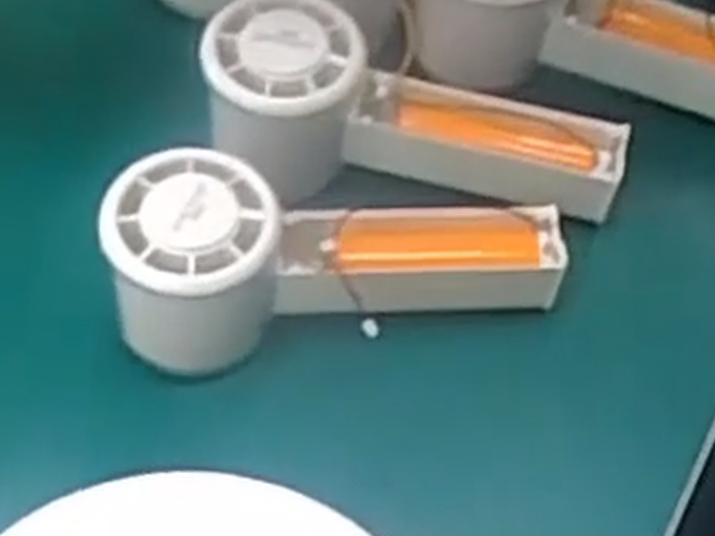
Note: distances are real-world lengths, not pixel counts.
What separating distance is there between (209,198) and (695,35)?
0.194 metres

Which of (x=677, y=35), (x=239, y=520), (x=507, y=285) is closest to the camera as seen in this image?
(x=239, y=520)

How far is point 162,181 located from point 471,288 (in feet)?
0.357

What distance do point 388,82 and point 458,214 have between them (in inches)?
2.30

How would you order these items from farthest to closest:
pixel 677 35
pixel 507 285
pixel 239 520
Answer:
1. pixel 677 35
2. pixel 507 285
3. pixel 239 520

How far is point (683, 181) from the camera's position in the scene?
1.639 ft

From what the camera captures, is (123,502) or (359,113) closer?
(123,502)

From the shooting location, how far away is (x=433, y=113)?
477 mm

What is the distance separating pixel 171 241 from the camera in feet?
1.367

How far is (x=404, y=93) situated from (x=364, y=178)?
0.038 m

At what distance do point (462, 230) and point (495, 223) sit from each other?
0.011 meters

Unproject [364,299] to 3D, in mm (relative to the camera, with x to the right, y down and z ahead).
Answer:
(2, 10, 443)

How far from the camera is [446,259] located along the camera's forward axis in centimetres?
46.4

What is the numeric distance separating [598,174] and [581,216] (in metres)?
0.018

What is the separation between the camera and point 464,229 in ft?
1.505

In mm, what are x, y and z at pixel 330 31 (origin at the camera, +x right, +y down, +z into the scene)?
(-10, -84, 469)

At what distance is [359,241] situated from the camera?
45.6 centimetres

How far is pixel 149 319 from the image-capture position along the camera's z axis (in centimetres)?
43.8

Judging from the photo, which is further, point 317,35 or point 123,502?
point 317,35

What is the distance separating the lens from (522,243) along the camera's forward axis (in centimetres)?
46.2

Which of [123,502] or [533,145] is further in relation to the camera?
[533,145]

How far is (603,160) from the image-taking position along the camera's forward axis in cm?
47.2

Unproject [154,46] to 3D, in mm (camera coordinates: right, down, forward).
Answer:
(-81, -88, 522)
